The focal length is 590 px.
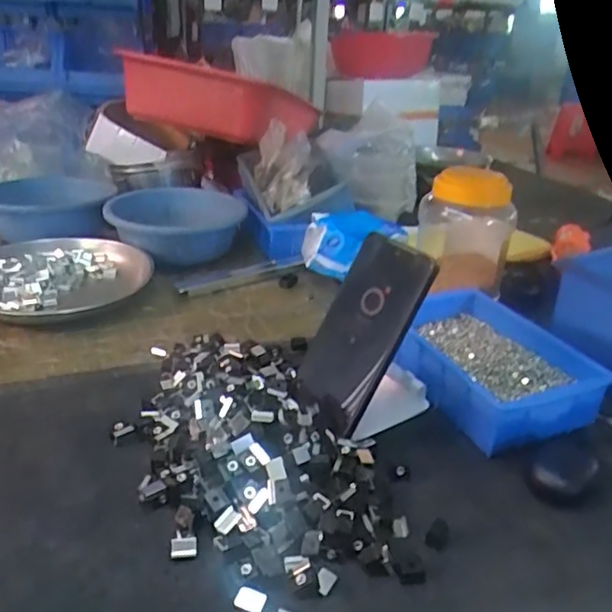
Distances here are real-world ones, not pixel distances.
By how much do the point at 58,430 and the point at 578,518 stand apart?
419 millimetres

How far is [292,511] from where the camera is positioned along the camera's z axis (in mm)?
398

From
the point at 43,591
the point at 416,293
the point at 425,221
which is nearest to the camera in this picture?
the point at 43,591

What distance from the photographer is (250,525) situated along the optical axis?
0.394 m

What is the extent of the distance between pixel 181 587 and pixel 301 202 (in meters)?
0.581

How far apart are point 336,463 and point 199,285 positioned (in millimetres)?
395

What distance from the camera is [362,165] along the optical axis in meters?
1.041

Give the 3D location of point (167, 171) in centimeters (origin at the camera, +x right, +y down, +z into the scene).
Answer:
(-24.1, -23.3, 101.4)

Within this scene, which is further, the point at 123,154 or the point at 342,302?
the point at 123,154

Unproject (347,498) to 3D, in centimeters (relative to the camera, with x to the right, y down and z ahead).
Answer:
(2.9, 13.6, 41.2)

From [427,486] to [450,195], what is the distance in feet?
1.191

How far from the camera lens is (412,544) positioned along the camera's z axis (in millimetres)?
407

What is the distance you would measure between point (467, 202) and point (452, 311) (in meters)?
0.130

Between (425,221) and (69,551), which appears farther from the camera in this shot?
(425,221)

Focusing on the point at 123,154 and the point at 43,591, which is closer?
the point at 43,591

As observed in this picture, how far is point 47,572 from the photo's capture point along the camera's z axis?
0.370 m

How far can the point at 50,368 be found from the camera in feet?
1.911

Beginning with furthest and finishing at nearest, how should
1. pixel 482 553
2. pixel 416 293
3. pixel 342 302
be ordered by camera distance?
1. pixel 342 302
2. pixel 416 293
3. pixel 482 553

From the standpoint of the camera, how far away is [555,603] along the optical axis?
1.218 ft

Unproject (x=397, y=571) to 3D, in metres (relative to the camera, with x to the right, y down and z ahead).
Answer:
(0.060, 0.173, 0.382)

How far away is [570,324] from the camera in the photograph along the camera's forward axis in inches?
24.47

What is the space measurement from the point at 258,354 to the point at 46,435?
0.704ft

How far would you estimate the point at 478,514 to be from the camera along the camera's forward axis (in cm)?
43.9
